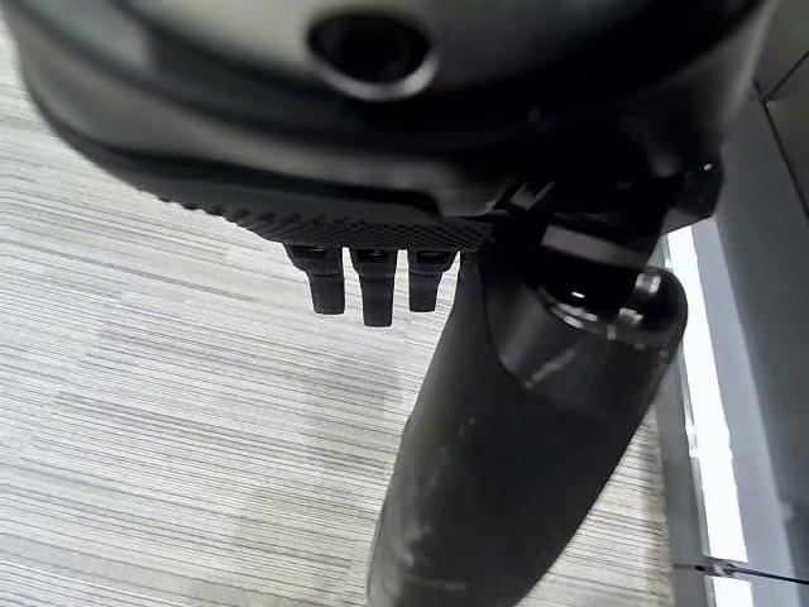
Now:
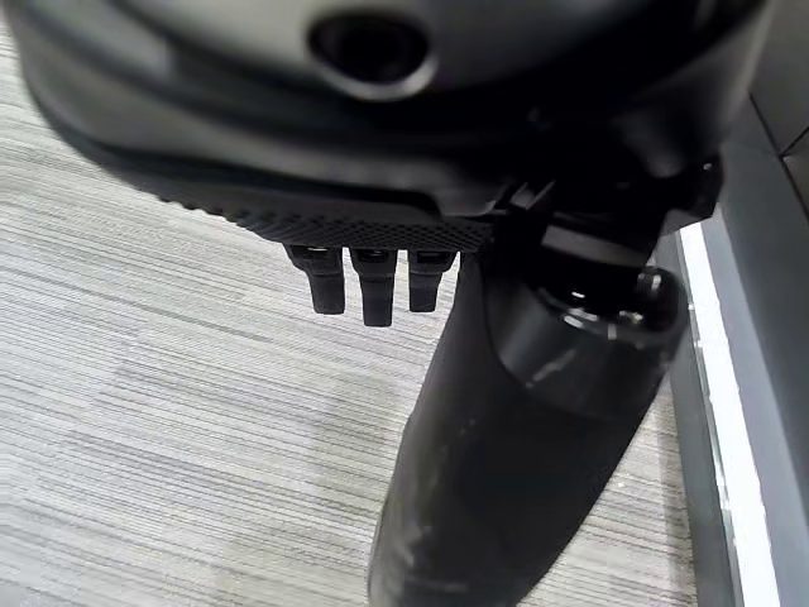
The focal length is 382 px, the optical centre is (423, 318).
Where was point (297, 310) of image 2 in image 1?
[282, 269]
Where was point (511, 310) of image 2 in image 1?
on the gripper
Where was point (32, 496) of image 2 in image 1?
[28, 455]
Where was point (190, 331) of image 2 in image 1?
[172, 292]
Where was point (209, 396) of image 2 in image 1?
[197, 355]
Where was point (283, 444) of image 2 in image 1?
[274, 399]
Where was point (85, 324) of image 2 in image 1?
[66, 288]
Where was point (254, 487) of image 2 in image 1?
[248, 439]
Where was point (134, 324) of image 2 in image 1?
[115, 286]
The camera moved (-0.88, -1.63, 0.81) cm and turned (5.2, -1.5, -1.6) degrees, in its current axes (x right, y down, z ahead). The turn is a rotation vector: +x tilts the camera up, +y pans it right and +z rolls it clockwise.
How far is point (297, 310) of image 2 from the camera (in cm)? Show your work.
In image 1: (282, 269)
Lens distortion: small
With the camera's turn undone = (282, 269) rotated by (-5.2, 1.5, 1.6) degrees = (295, 301)
Shift in y = 301 - 310 = -9 px, too small to triangulate
Estimated depth ≈ 63.2 cm
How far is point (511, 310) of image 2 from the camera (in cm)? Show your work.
In image 1: it moves with the camera, so can't triangulate
Estimated depth ≈ 7.2 cm
